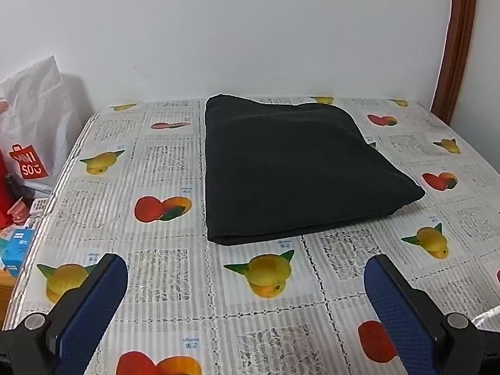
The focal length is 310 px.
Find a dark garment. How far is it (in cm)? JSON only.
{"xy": [287, 170], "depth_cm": 39.9}
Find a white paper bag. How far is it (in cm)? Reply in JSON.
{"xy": [36, 126], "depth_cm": 55.6}
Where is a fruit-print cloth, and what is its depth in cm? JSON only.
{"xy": [251, 368], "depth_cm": 24.6}
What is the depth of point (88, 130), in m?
0.599
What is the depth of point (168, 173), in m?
0.487
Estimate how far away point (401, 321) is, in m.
0.079
